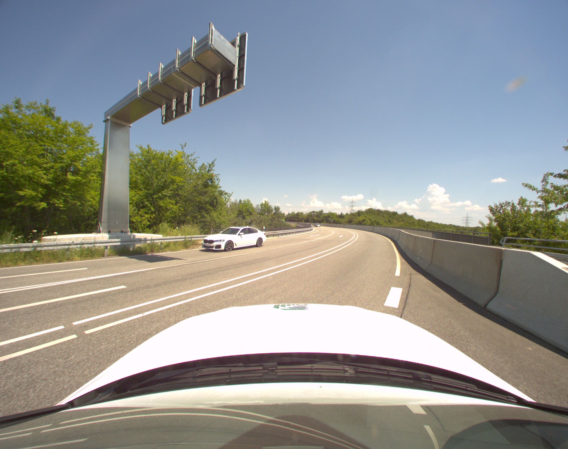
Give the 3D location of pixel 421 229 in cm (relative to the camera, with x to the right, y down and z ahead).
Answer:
(1609, 79, 2559)

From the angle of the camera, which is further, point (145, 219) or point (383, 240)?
point (383, 240)

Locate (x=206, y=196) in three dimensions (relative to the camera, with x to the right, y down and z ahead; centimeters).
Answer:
(-791, -262, 2075)

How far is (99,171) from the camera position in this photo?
12.7 m

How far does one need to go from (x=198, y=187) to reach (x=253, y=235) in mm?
10669

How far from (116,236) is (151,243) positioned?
6.49 feet

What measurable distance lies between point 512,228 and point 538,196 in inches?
197

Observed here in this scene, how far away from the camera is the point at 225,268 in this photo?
7745mm

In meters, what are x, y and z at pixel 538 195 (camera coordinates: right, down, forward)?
(9.63, -1.05, 8.17)

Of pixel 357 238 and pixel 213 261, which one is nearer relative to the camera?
pixel 213 261

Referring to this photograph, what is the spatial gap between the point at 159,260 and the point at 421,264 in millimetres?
11256

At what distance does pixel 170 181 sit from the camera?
18.9 meters

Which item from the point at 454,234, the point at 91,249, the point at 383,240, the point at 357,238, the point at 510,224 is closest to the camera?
the point at 91,249

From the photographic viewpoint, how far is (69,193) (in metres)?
12.1

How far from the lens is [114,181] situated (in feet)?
40.7

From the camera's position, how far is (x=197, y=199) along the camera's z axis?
21.6 metres

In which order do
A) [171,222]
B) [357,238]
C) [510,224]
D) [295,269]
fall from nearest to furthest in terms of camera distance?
[295,269]
[510,224]
[171,222]
[357,238]

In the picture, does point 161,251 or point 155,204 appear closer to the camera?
point 161,251

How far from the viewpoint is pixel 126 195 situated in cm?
1291

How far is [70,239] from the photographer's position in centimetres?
1064

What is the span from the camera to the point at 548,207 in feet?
28.7

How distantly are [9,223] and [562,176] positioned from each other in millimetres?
24200

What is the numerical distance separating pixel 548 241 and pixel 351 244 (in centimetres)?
1088
